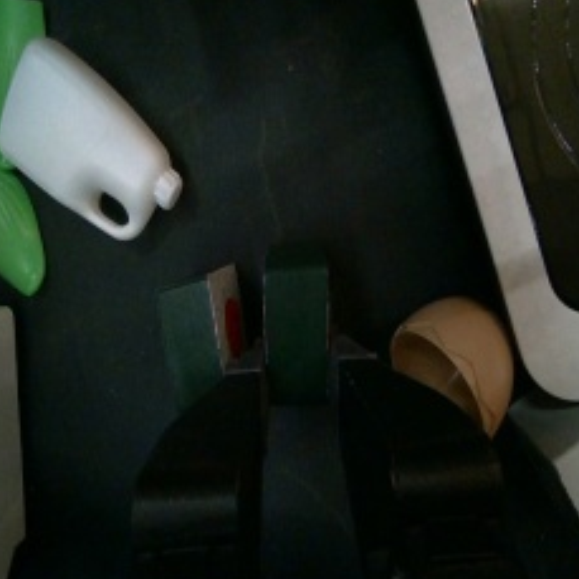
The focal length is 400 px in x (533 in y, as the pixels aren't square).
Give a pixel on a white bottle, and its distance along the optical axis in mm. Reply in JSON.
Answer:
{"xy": [84, 130], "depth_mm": 153}

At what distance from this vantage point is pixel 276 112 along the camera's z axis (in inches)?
6.33

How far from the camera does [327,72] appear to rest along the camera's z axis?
15.6 centimetres

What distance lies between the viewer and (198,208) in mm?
170

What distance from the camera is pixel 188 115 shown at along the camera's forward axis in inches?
6.53

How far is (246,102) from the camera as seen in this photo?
16.2 cm

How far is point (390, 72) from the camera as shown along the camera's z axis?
0.153 meters

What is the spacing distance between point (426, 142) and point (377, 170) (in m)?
0.020

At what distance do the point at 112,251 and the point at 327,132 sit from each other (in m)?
0.104

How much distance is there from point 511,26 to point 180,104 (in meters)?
0.125

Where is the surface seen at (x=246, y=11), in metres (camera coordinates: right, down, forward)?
(-0.017, -0.083, 0.158)

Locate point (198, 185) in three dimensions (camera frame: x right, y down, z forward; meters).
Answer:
(-0.039, -0.033, 0.169)

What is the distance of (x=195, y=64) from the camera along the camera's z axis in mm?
163

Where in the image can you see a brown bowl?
(448,367)

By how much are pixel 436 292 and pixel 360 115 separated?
0.201ft

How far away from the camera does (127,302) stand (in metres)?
0.182
